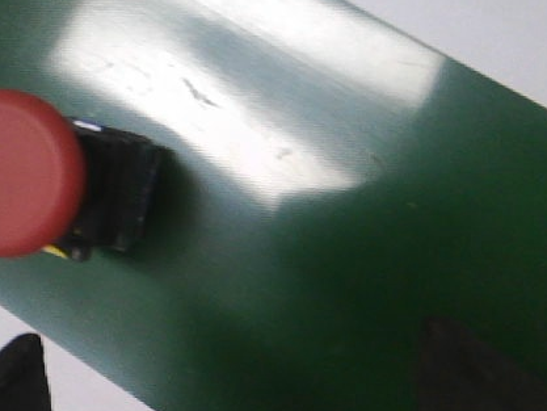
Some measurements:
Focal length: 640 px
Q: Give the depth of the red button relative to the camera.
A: About 5.7 inches.
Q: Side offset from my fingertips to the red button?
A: 2.1 inches left.
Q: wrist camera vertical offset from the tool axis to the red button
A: 1.1 inches up.
